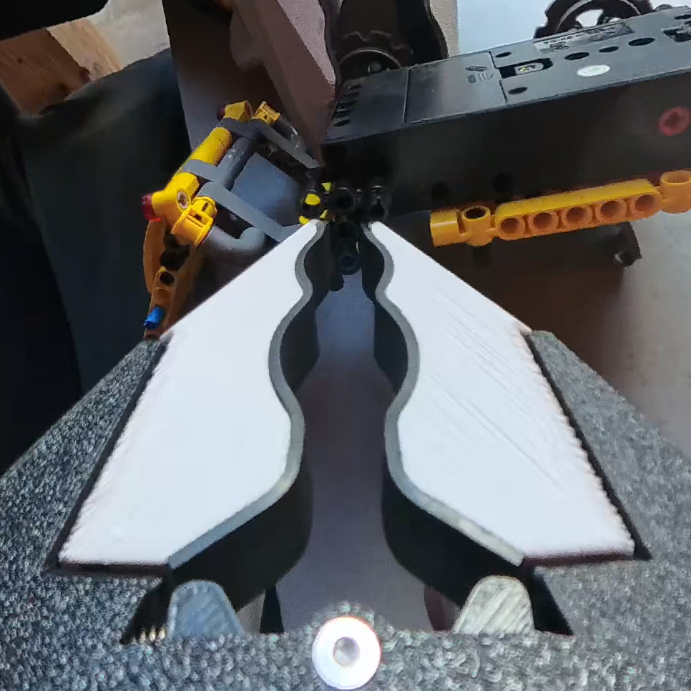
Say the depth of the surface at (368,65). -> Around 20.2cm.
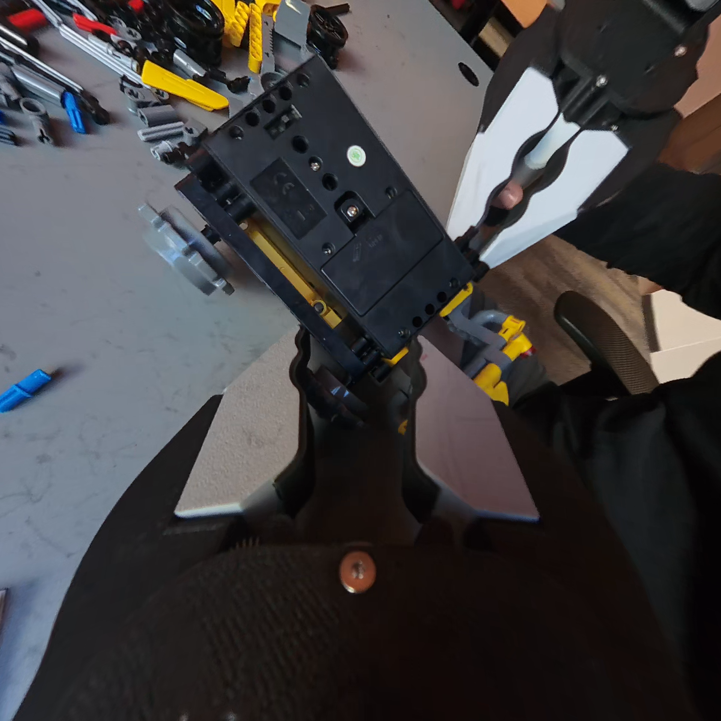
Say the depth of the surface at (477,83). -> Around 38.3cm.
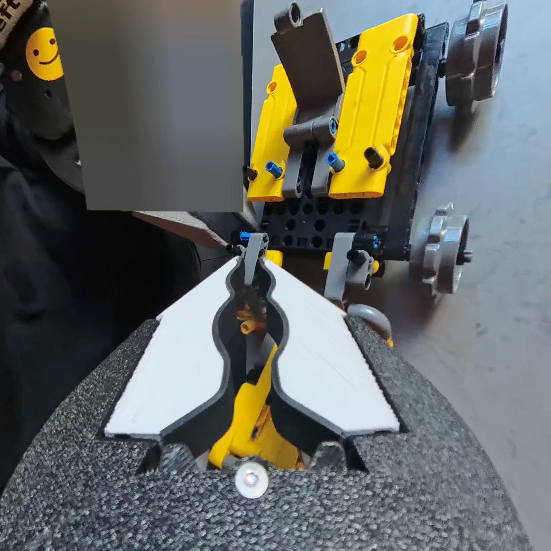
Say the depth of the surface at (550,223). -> Around 12.7cm.
